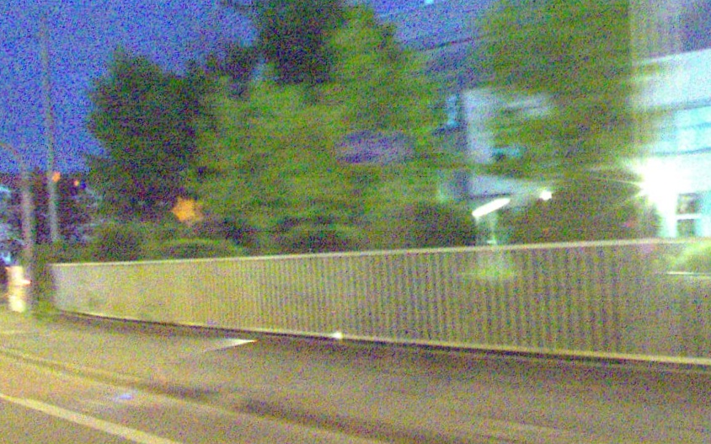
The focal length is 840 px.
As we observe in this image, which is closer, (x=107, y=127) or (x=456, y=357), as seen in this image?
(x=456, y=357)

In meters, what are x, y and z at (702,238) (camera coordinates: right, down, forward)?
(3.29, 0.15, 7.76)

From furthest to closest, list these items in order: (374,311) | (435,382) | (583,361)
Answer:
(374,311) → (435,382) → (583,361)

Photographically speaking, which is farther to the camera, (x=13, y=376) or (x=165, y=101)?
(x=165, y=101)

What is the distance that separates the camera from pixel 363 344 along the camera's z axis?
11787 mm

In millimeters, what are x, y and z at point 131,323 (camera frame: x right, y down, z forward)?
(-4696, 2116, 18033)

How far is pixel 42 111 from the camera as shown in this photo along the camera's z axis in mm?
33816

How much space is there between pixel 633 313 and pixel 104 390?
278 inches

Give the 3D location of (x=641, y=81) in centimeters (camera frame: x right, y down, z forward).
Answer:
(351, -167, 1020)

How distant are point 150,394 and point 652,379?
614 centimetres

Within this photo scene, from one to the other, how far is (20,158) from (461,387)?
19963 mm

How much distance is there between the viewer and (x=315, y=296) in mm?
12455

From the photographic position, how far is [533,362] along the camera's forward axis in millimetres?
9167

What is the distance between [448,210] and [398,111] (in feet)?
11.7

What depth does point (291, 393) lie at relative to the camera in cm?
960

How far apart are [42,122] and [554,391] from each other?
29489mm

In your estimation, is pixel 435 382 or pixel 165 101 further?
pixel 165 101

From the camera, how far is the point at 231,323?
50.0 ft

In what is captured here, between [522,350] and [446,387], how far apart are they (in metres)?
0.99

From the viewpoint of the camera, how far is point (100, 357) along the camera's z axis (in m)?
14.4

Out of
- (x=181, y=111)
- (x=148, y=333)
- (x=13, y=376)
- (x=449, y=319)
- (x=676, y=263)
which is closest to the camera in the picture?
(x=676, y=263)

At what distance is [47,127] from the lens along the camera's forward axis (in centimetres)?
3384

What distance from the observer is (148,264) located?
17098 millimetres
